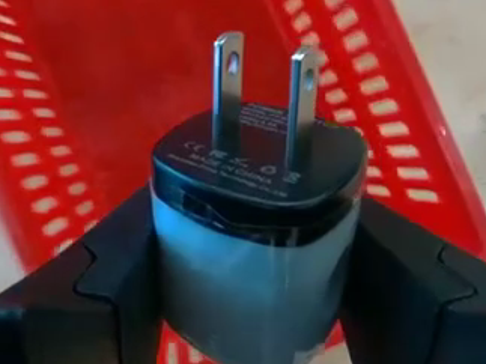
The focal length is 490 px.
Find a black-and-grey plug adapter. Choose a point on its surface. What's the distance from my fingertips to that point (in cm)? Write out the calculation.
Where the fingertips would meet: pixel (241, 209), depth ≈ 11.0 cm
Black-and-grey plug adapter: pixel (258, 166), depth ≈ 7.6 cm
Ahead = object depth − fingertip depth = 7.6 − 11.0 = -3.4 cm
Right of the fingertips ≈ 0.0 cm
Down from the fingertips ≈ -1.3 cm
Total distance = √(ahead² + right² + down²) = √((-3.4)² + 0.0² + (-1.3)²) = 3.6 cm
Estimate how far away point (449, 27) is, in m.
0.19
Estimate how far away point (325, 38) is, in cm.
16.4
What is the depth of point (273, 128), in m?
0.09
